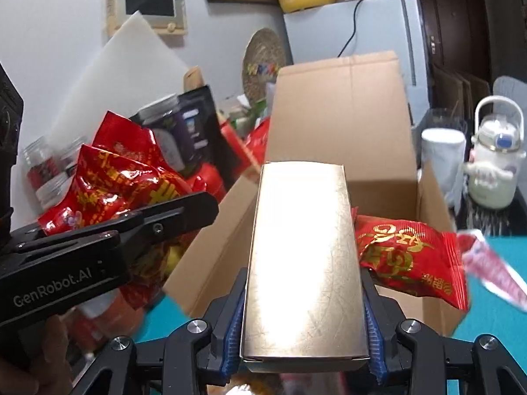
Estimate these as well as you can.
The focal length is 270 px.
**Someone sharing the camera's viewpoint is told to glance toward the small red packet located at column 410, row 259. With 12 o'clock straight ahead, should they glance nearer 9 o'clock or 3 o'clock?
1) 3 o'clock
2) 9 o'clock**
1

**When the small red packet located at column 410, row 259 is dragged toward the photo's centre, which side of it leads, right or left?
1) left
2) right**
1

**If the camera pans left, does the open cardboard box located at column 345, row 124 leave the frame earlier or later than whatever is at the centre right now?
1) earlier
2) later**
1

